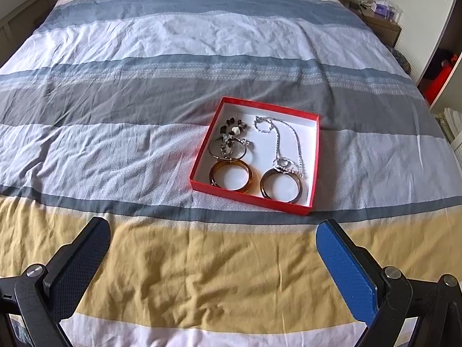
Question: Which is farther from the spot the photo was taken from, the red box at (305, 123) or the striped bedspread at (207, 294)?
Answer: red box

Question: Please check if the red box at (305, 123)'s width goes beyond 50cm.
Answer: no

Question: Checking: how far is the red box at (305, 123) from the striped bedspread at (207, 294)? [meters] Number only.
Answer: 0.370

